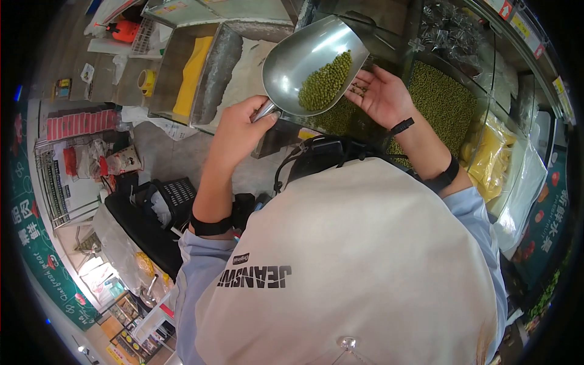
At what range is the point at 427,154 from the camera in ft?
0.73

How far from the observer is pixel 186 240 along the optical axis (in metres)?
0.26

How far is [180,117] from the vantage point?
0.75m

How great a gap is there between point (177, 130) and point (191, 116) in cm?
93.6

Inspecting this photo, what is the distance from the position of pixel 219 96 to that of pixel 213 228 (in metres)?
0.58

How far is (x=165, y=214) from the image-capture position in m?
1.35

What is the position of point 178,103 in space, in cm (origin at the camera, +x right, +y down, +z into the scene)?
(-57.3, -34.4, 74.9)

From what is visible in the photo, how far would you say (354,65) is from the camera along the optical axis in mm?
238

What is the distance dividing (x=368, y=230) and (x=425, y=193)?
0.235 feet

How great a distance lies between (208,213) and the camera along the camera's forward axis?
9.71 inches

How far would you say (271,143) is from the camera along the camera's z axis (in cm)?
59.1

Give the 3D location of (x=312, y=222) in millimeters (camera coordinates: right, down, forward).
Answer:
(15, 42, 157)

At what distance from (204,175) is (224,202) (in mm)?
48

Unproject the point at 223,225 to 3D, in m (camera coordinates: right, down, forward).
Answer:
(-0.113, 0.083, 0.277)

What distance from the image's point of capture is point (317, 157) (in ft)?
1.08

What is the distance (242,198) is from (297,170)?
113 millimetres

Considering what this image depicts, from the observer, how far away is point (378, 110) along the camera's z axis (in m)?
0.26
